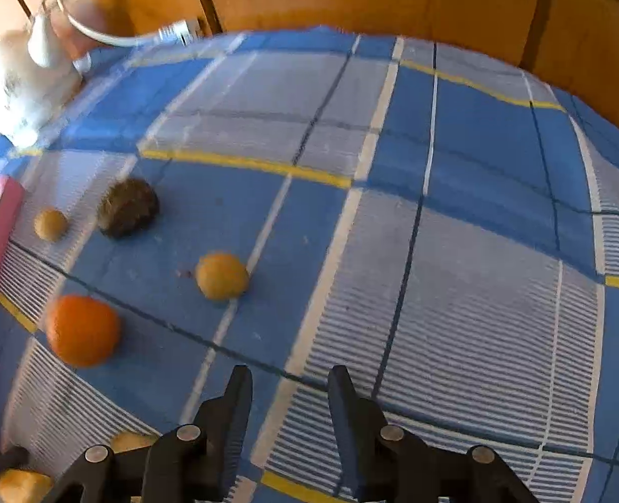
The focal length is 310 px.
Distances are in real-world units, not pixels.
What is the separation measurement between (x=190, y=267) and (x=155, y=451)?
0.370ft

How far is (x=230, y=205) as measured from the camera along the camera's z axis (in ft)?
0.58

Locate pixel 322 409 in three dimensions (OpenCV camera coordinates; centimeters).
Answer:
(0.6, 6.7, 12.0)

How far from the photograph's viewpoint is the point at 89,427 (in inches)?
4.62

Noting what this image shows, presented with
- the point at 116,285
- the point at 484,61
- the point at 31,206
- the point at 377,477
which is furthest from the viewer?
the point at 484,61

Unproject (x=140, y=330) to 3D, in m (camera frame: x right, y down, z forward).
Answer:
(-0.091, 0.041, 0.145)

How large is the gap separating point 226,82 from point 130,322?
0.22m

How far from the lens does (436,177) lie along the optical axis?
0.17m

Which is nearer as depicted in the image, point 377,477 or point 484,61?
point 377,477

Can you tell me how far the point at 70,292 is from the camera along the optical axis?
6.27 inches

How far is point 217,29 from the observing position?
33.4 centimetres

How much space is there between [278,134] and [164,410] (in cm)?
18.2

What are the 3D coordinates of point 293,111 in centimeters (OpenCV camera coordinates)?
(-1.0, -10.3, 21.1)

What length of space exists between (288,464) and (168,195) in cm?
17.2

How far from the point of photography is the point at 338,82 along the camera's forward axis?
225mm

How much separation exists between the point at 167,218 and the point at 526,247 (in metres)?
0.22

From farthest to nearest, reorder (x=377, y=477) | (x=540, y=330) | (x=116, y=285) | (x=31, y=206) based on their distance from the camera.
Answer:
(x=31, y=206) > (x=116, y=285) > (x=540, y=330) > (x=377, y=477)

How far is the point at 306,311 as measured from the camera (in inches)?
5.62

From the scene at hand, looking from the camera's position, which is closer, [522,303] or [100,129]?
[522,303]

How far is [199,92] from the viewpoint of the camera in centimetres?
24.2

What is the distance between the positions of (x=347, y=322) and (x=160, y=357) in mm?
96

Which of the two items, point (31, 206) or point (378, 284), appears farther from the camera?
point (31, 206)

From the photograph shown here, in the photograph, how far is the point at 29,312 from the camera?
0.15 m
